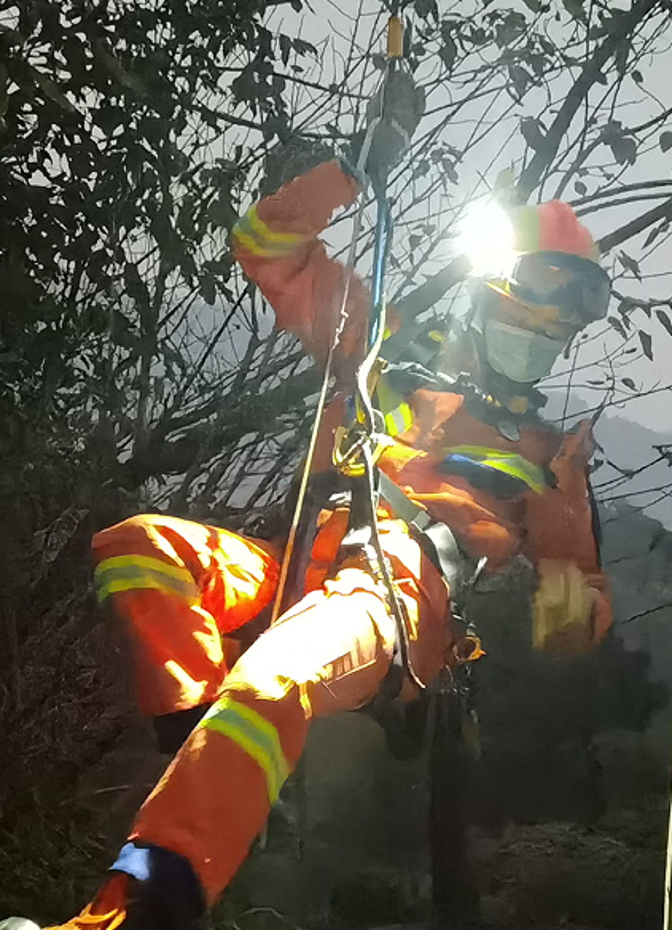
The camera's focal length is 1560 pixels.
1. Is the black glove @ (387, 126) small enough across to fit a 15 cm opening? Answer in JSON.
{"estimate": true}
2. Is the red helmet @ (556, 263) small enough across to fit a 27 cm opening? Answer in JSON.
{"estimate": true}
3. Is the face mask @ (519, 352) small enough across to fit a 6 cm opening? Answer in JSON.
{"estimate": false}
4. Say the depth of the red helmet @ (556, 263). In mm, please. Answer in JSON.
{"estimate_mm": 3193}
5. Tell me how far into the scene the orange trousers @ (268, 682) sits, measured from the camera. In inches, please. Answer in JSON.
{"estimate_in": 115.3}
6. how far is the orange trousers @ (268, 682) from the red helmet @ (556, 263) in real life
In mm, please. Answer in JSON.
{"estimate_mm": 1037}
